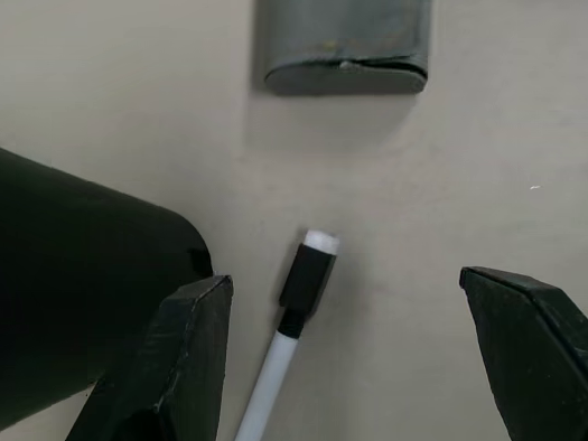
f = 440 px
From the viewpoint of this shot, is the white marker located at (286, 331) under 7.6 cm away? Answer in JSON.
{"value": false}
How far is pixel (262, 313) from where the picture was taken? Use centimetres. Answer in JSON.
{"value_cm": 17.3}
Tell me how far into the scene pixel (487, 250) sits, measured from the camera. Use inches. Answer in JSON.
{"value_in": 6.1}
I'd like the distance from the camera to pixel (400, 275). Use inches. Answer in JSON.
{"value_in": 6.4}
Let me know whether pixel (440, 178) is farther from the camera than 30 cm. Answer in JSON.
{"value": false}
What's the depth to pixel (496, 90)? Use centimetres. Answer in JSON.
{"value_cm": 15.7}
